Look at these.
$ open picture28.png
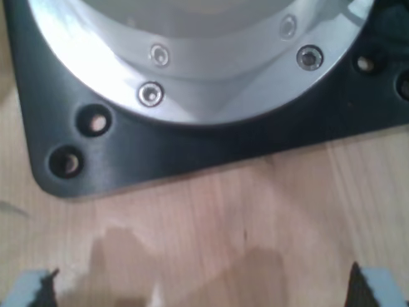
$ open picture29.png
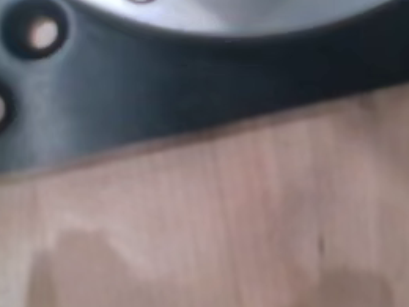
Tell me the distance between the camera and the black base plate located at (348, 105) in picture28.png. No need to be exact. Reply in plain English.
Looks like 18 centimeters.

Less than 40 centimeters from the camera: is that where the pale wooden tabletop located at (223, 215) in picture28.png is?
yes

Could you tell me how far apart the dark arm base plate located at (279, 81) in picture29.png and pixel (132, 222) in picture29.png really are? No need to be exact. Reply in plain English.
Looks like 4 centimeters.

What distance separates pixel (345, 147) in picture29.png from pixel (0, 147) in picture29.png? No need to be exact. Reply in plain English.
Around 6 centimeters.

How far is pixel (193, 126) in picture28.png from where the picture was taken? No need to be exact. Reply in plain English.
Roughly 17 centimeters.

